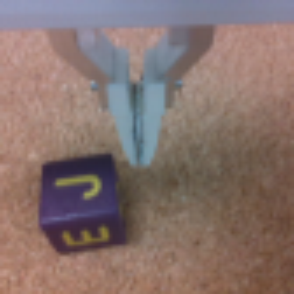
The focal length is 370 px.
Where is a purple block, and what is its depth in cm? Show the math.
Position in the image: (78, 201)
Endpoints: (72, 158), (85, 245)
Span in the image = √((85 − 72)² + (245 − 158)²) = 88 px
Actual span ≈ 4.1 cm
Distance = focal length × actual span ÷ span in the image = 370 × 4.1 ÷ 88 = 17.2 cm
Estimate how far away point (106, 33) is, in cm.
29.1
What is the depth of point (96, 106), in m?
0.244
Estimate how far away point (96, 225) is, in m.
0.165
